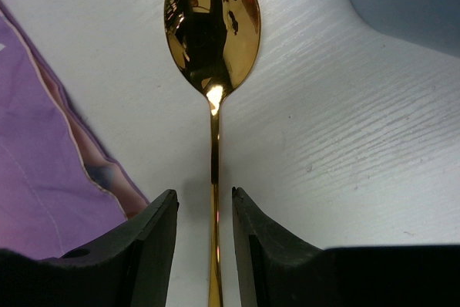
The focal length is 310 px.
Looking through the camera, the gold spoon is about 126 mm away.
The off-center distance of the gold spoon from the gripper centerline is 4 mm to the right.
